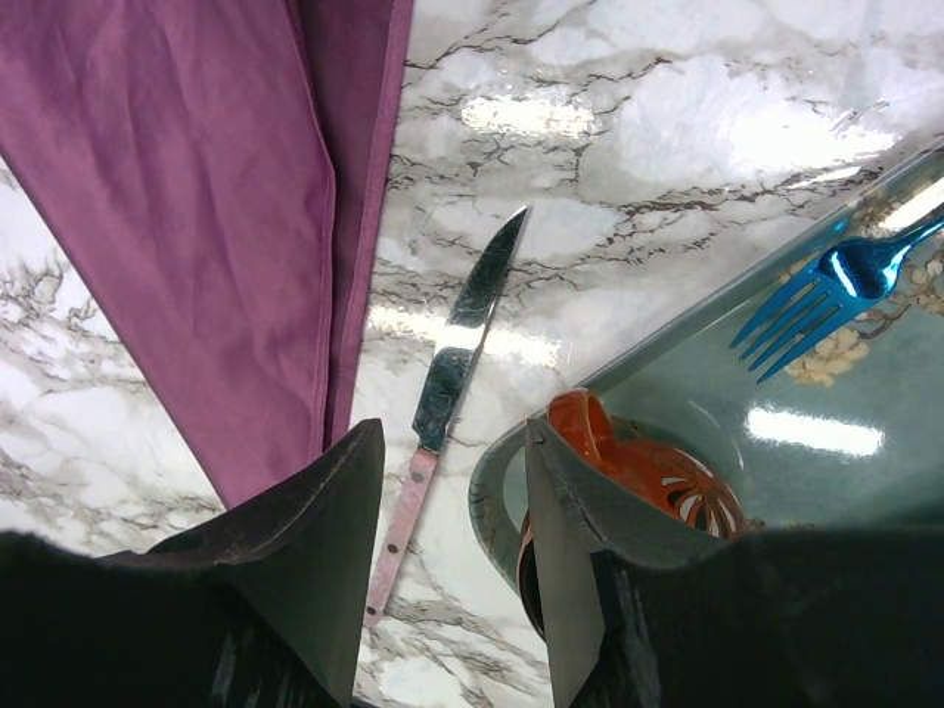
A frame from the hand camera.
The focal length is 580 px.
**Robot, is the slim silver table knife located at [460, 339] under 0.045m from your finger tips? Reply YES or NO.**
NO

